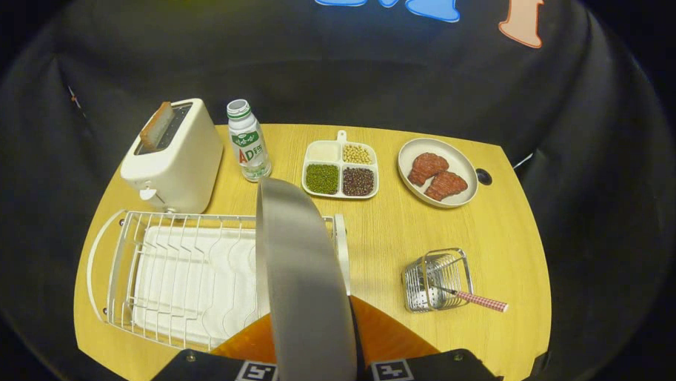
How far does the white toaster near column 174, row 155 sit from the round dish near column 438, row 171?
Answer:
20.7 in.
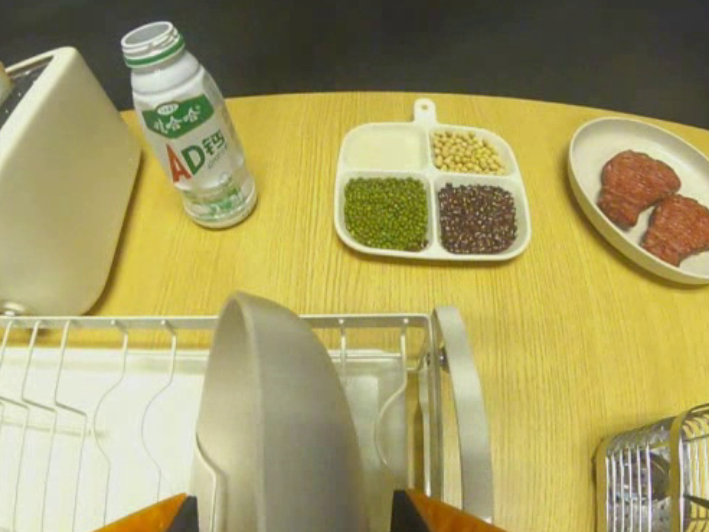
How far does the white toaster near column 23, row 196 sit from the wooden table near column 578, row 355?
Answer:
15.5 in.
